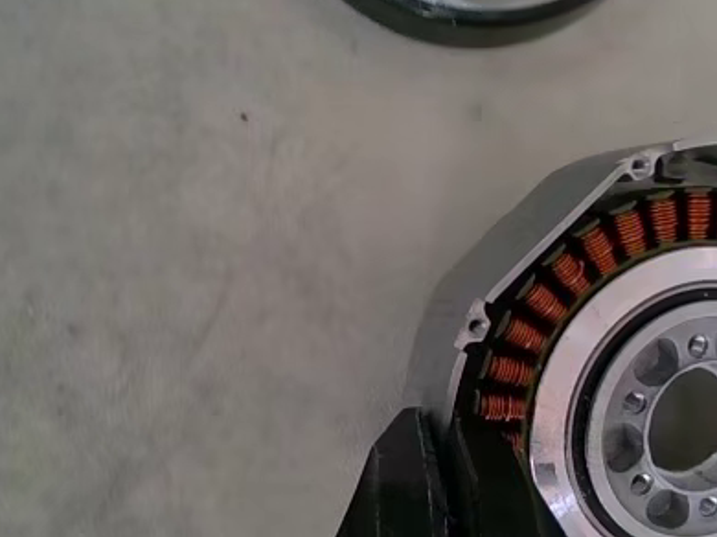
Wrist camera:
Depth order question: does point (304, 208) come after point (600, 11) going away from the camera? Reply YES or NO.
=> NO
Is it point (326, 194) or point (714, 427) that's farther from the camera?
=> It would be point (326, 194).
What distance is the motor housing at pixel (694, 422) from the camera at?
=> It's about 10.6 centimeters away.
